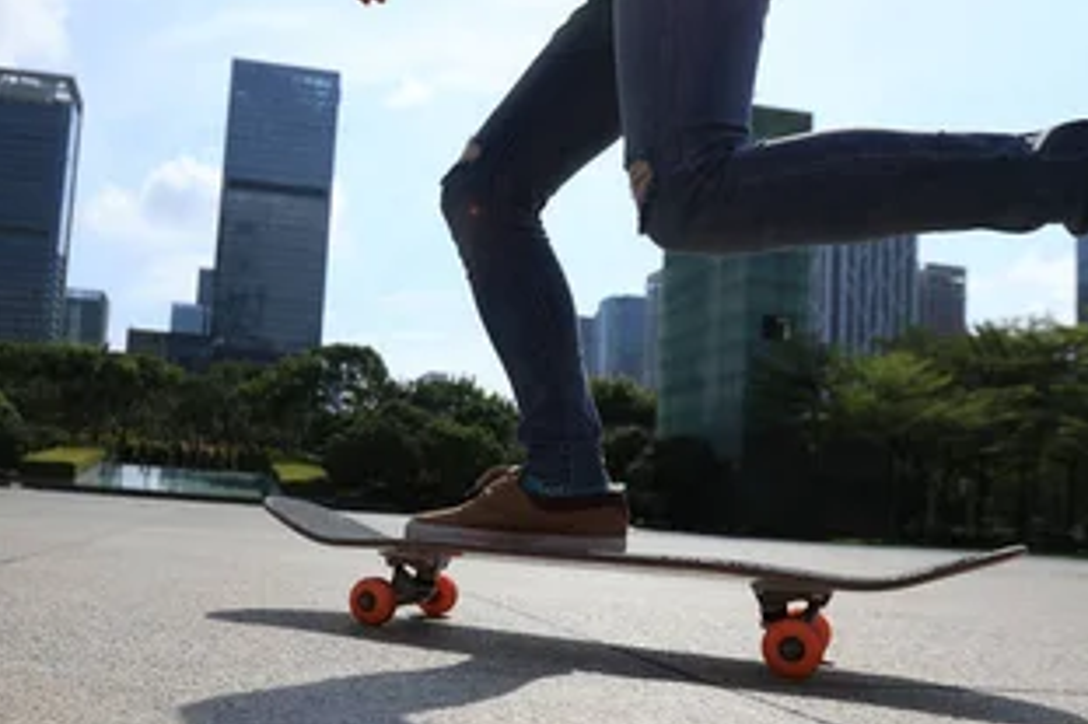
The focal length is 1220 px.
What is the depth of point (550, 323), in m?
1.345
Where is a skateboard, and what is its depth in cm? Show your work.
Location: (767, 578)
Edge pixels: (264, 501), (1012, 557)
Span in pixels = sqrt((1012 - 264)^2 + (557 - 501)^2) = 750 px
Real span: about 76.0 cm
Distance from the camera = focal length * real span / span in pixels = 1220 * 76.0 / 750 = 123.6 cm
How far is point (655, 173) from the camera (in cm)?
113.1
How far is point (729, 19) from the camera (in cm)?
112.6
